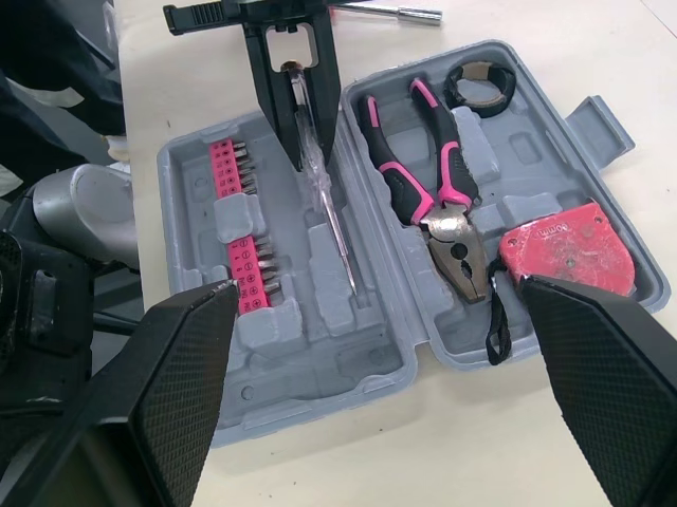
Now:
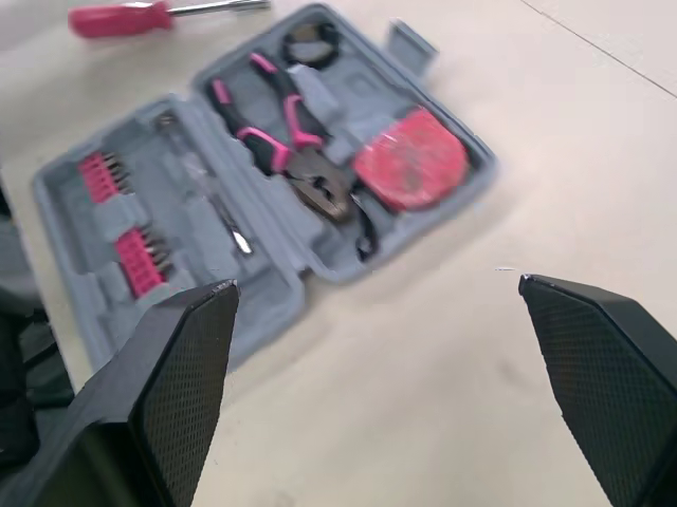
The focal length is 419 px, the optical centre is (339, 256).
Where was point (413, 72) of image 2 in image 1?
[593, 156]
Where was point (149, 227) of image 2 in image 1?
[264, 238]
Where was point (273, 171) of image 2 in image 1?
[410, 221]
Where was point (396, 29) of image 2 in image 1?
[590, 102]
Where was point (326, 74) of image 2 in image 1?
[490, 125]
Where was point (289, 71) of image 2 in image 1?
[451, 110]
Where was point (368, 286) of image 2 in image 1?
[481, 380]
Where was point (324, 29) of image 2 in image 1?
[501, 73]
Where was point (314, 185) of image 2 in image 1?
[452, 251]
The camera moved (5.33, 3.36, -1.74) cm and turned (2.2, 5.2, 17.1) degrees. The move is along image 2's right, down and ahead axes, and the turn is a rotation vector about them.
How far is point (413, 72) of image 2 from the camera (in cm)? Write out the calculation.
In image 1: (593, 156)
Lens distortion: small
Without the rotation = (593, 156) rotated by (-2.2, -5.2, -17.1) degrees = (506, 116)
Disparity in x = 506 − 413 = 93 px
Pixels from centre = 506 − 339 = 167 px
Depth = (focal length × move right − pixels from centre × move ahead) / disparity = (419 × 5.33 − 167 × (-1.74)) / 93 = (2233.27 − (-290.58)) / 93 = 2523.85 / 93 = 27.1 cm
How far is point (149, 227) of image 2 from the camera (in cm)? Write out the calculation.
In image 1: (264, 238)
Lens distortion: small
Without the rotation = (264, 238) rotated by (-2.2, -5.2, -17.1) degrees = (225, 283)
Disparity in x = 225 − 149 = 76 px
Pixels from centre = 225 − 339 = -114 px
Depth = (focal length × move right − pixels from centre × move ahead) / disparity = (419 × 5.33 − (-114) × (-1.74)) / 76 = (2233.27 − 198.36) / 76 = 2034.91 / 76 = 26.8 cm
